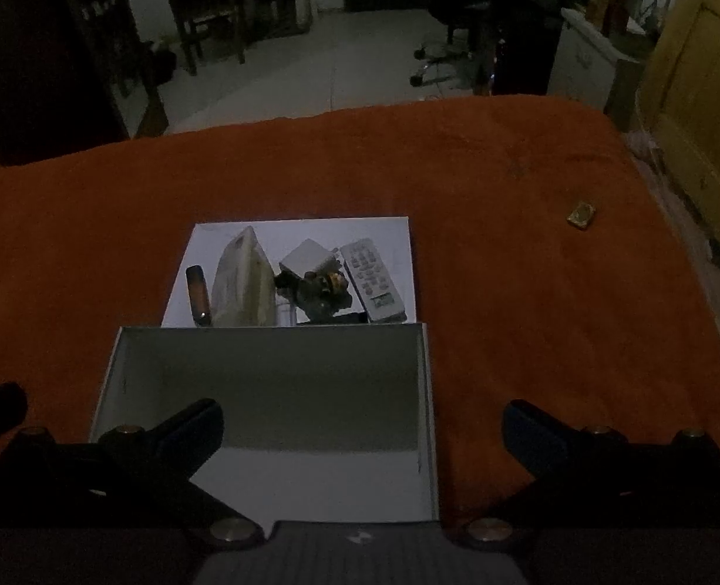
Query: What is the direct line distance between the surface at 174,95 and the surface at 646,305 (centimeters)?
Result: About 245.5 cm.
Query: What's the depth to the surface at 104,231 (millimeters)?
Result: It's roughly 779 mm from the lens.
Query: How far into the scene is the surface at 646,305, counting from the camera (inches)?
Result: Somewhere near 23.2 in.
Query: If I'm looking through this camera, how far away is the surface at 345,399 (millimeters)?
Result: I'd estimate 535 mm.
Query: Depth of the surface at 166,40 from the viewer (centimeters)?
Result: I'd estimate 238.8 cm.
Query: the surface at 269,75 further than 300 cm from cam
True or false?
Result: false
